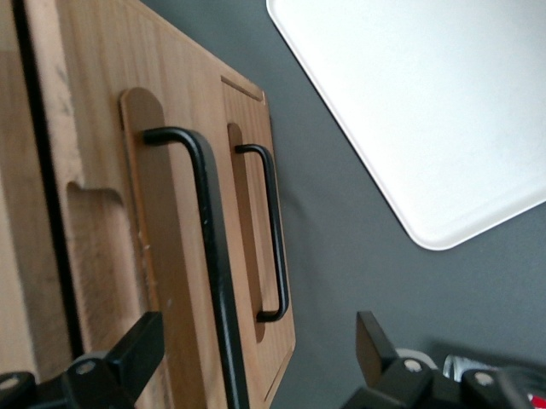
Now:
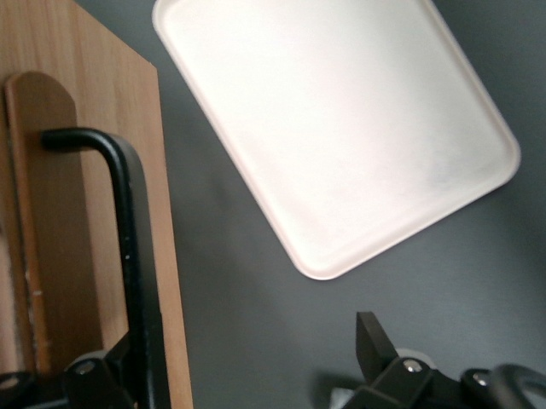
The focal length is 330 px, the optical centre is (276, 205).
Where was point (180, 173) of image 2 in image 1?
[293, 149]
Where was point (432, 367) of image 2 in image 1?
on the gripper
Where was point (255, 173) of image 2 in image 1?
[367, 147]
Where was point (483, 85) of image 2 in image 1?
out of view
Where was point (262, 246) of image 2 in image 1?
[374, 217]
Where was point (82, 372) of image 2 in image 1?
on the gripper
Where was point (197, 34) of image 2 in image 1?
[308, 14]
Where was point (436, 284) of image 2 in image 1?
out of view
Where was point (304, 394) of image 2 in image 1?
hidden
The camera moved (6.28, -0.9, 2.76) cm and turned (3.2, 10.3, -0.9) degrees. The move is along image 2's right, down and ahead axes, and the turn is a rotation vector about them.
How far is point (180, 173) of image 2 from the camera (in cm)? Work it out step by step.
Match in image 1: (293, 149)
Lens distortion: small
Without the rotation = (293, 149) rotated by (-3.2, -10.3, 0.9) degrees = (234, 167)
Parallax in x = 234 - 180 = 54 px
Pixels from centre = 234 - 276 = -42 px
Depth = (focal length * move right - pixels from centre * move ahead) / parallax = (330 * 6.28 - (-42) * 2.76) / 54 = (2072.4 - (-115.92)) / 54 = 2188.32 / 54 = 40.5 cm
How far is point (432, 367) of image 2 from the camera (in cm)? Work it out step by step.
Match in image 1: it moves with the camera, so can't triangulate
Depth by eye ~ 9.7 cm
